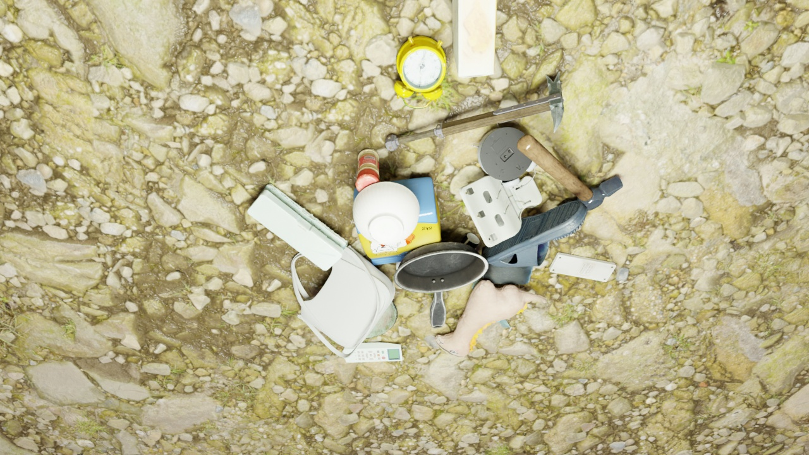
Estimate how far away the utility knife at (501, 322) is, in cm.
132.3
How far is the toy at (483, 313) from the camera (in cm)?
130.6
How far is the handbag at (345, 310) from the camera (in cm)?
120.5
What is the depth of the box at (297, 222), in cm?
113.4
